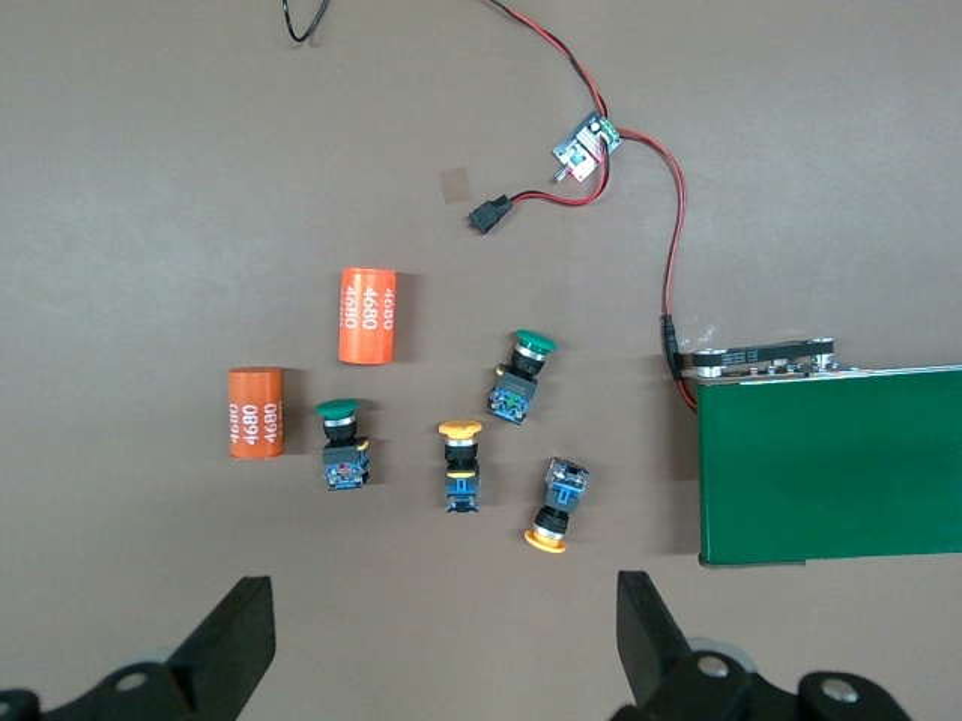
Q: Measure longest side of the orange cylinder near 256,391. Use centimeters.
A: 8.1
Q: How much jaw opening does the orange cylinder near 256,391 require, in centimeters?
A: 4.4
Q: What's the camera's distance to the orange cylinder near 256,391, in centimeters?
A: 50.7
